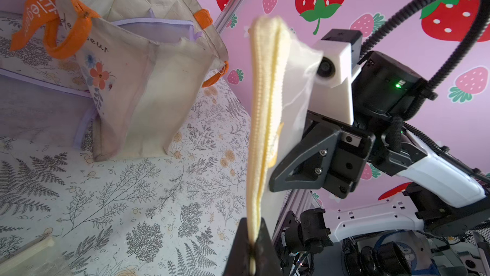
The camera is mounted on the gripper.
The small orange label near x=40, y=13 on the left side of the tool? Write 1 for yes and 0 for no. 1
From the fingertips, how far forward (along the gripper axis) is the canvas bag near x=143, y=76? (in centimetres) 19.8 centimetres
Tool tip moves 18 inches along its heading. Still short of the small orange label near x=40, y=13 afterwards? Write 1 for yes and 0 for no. 0
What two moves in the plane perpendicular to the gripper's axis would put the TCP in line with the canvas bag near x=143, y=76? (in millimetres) 158 millimetres to the left and 23 millimetres up
